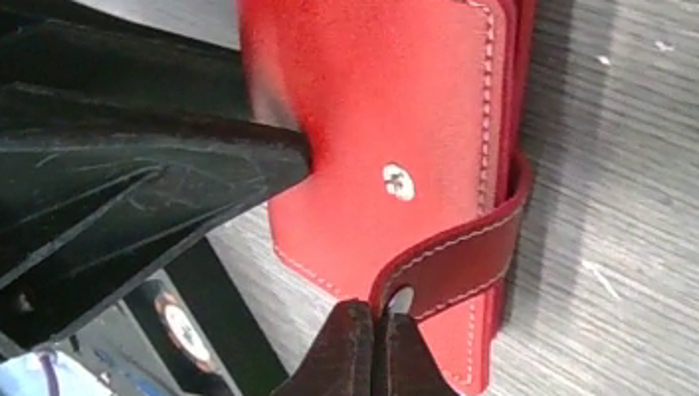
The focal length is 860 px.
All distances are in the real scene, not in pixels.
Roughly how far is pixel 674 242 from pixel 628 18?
4.5 centimetres

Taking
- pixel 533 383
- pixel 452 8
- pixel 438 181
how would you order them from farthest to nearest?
pixel 533 383 > pixel 438 181 > pixel 452 8

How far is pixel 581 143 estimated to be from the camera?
0.164 m

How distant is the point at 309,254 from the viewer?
0.228 metres

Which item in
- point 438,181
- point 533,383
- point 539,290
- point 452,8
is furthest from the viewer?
point 533,383

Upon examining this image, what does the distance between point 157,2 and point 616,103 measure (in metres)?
0.148

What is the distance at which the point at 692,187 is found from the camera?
0.150 metres

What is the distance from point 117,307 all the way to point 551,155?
28.8 centimetres

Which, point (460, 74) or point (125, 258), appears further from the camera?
point (125, 258)

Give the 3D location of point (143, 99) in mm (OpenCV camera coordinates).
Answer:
(-48, -23, 203)

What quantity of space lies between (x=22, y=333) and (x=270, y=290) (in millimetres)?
113

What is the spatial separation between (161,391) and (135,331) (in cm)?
4.0

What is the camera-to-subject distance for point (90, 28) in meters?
0.194

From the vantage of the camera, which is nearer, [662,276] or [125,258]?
[662,276]

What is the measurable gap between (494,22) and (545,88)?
0.025m

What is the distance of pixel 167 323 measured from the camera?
0.364 metres

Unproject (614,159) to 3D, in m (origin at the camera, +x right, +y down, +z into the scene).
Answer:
(0.050, -0.007, 0.160)

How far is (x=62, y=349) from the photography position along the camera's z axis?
1.830 ft

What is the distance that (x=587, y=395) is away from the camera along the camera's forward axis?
0.204 meters

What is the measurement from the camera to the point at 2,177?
0.605ft

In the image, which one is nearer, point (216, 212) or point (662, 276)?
point (662, 276)

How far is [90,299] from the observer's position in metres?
0.208

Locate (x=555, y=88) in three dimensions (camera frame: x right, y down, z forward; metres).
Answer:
(0.039, -0.021, 0.161)
